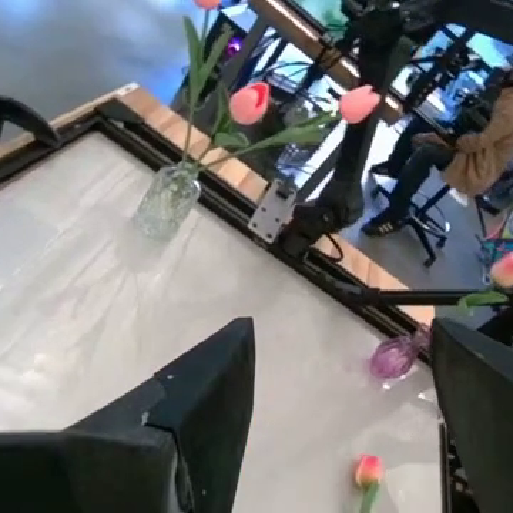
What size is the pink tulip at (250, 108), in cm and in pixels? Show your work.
Physical span: about 3.4 cm
Edges: (250, 84), (250, 124)
Span in pixels = 124 - 84 = 40 px
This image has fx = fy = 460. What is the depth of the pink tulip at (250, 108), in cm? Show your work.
Distance from the camera = focal length * physical span / span in pixels = 460 * 3.4 / 40 = 39.1 cm
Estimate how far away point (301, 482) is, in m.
0.540
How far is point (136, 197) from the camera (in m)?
0.671
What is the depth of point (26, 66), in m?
1.966
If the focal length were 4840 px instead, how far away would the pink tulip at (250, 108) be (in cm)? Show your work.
Distance from the camera = focal length * physical span / span in pixels = 4840 * 3.4 / 40 = 411.4 cm
